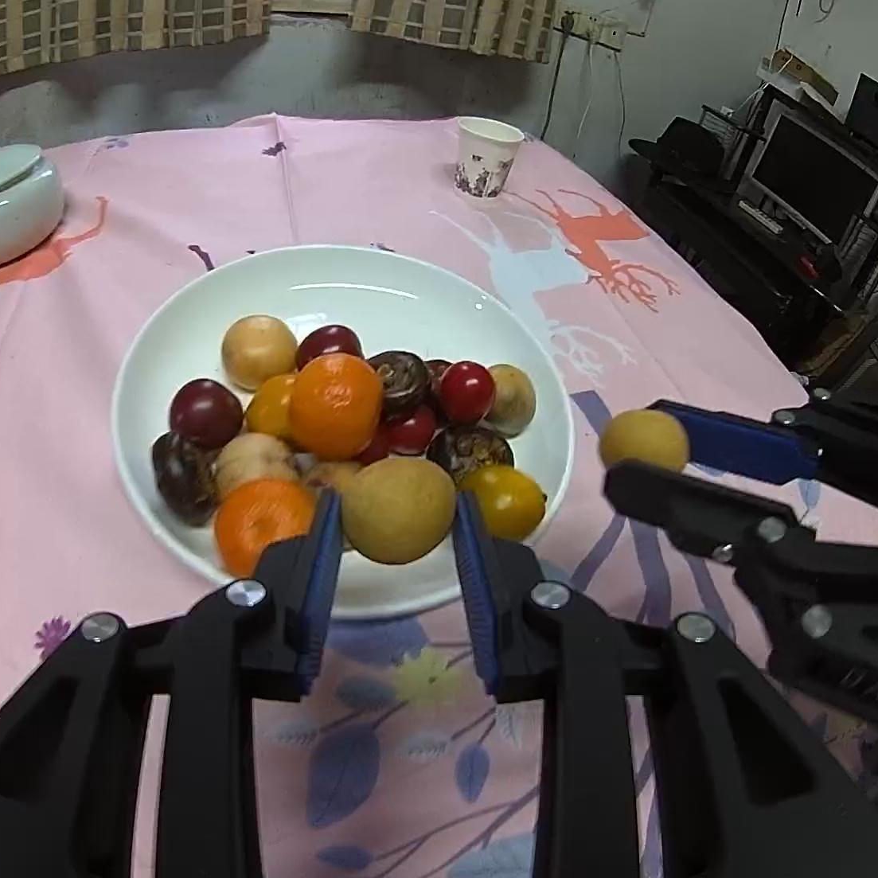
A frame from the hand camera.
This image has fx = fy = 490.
Prompt: Compared with 4.8 cm, is the tan pear-like fruit at (x=396, y=509) wider? (Y/N)
Response: N.

Prompt: On the image's horizontal axis, does the tan pear-like fruit at (x=396, y=509) fall left or right of the small tan fruit at (x=645, y=438)?
Response: left

Prompt: Relative to the paper cup at (x=488, y=158), how far left/right, up/down and forward/back is the tan pear-like fruit at (x=396, y=509), using the camera's directions? Use cm. Positive means left and up and forward.
Response: 9.6, -25.7, -35.9

Prompt: Which way, closer to the camera or farther from it, must the tan pear-like fruit at (x=396, y=509) be carried to arrive at the white plate at (x=158, y=380)?
Response: farther

